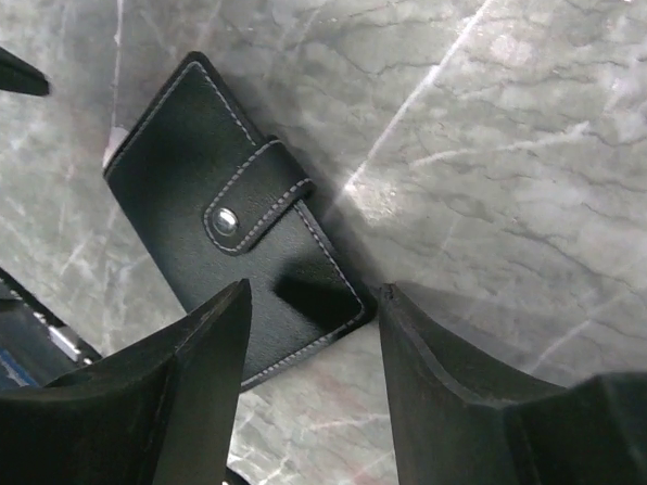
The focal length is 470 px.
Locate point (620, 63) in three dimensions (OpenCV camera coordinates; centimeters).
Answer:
(6.8, -4.1, 10.4)

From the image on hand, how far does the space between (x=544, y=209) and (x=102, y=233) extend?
7.98 inches

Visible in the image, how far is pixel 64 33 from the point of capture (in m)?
0.212

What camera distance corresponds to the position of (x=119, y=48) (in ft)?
0.636

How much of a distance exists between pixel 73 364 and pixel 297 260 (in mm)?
205

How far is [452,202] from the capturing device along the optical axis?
0.134m

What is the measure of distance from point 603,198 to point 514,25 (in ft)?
0.156

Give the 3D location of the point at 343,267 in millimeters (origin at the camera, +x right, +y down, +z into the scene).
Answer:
(6, 8, 150)

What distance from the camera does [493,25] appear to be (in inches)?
4.58

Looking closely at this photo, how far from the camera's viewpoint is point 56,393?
0.201ft

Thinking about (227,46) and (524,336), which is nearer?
(524,336)

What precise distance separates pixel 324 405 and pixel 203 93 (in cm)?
12.1

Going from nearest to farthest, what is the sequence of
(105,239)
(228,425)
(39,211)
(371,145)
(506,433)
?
(506,433) → (228,425) → (371,145) → (105,239) → (39,211)

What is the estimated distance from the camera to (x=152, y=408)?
7.1cm

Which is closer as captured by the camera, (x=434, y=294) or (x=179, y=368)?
(x=179, y=368)

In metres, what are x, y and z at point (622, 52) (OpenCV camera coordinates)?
(0.068, -0.043, 0.103)

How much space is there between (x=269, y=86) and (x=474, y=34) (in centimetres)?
6.9

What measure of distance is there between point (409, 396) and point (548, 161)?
0.069 metres

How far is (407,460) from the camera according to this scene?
0.316 ft

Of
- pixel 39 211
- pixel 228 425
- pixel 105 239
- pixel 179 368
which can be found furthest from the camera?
pixel 39 211

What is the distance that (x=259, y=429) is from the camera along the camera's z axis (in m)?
0.207

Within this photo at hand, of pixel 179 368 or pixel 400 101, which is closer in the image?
pixel 179 368

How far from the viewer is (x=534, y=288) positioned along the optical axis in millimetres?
128
